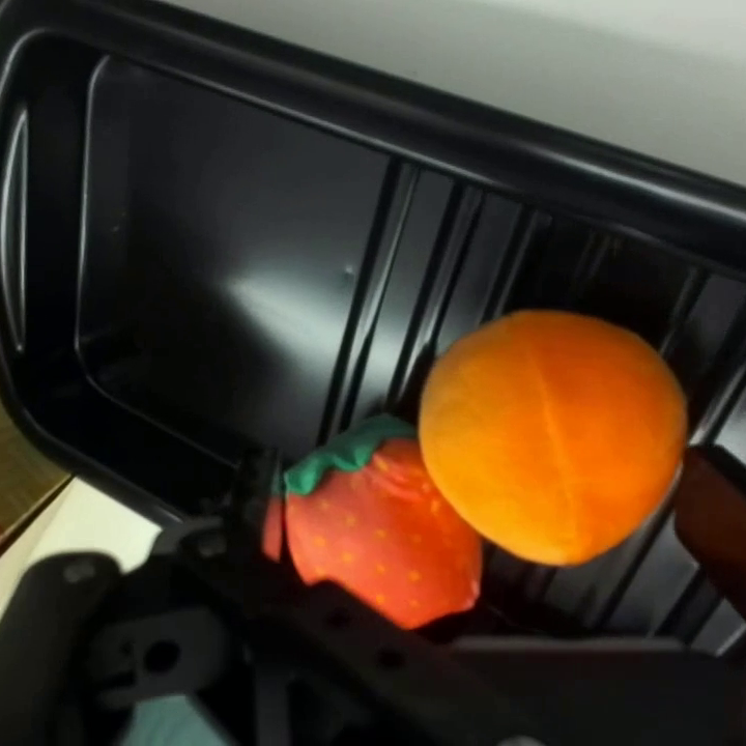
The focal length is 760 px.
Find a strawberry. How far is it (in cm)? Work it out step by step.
Location: (383, 529)
Edge pixels: (315, 451), (421, 626)
Span in pixels = sqrt((421 - 315)^2 + (626 - 451)^2) = 205 px
Physical span ≈ 4.9 cm
Depth = focal length * physical span / span in pixels = 760 * 4.9 / 205 = 18.2 cm
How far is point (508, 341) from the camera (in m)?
0.16
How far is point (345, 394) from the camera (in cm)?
22.5
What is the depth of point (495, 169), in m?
0.14
